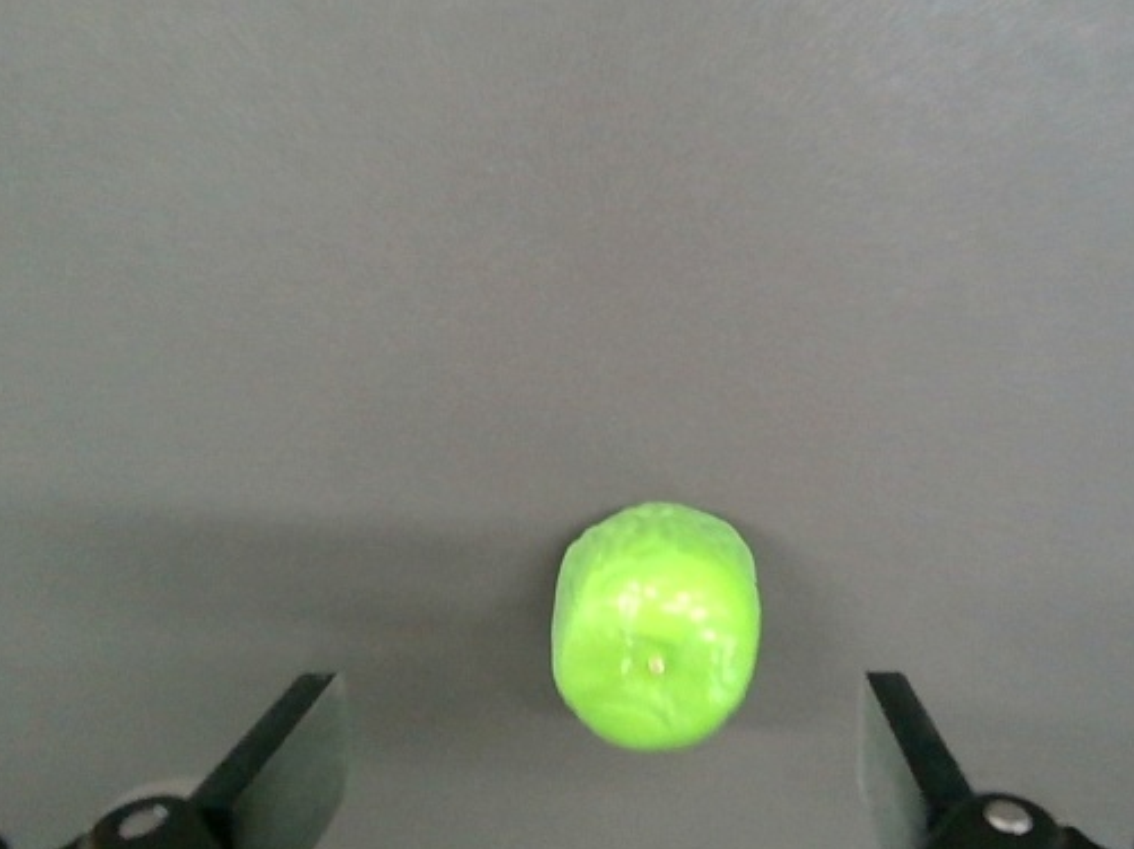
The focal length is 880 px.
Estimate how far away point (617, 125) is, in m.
0.31
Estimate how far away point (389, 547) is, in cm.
32.9
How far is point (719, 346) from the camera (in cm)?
31.8
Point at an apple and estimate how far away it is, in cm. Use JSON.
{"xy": [656, 626], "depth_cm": 26.1}
